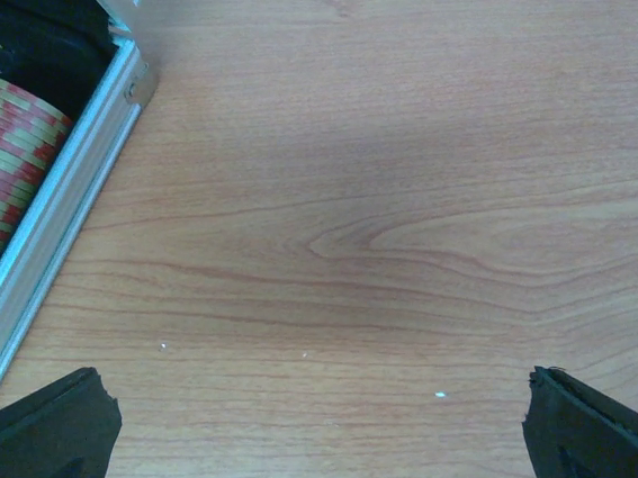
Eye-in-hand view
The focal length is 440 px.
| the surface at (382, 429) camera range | 0.176 metres |
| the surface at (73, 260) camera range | 0.189 metres |
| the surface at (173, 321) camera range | 0.184 metres |
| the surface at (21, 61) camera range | 0.189 metres |
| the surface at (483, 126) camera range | 0.206 metres |
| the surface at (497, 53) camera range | 0.216 metres |
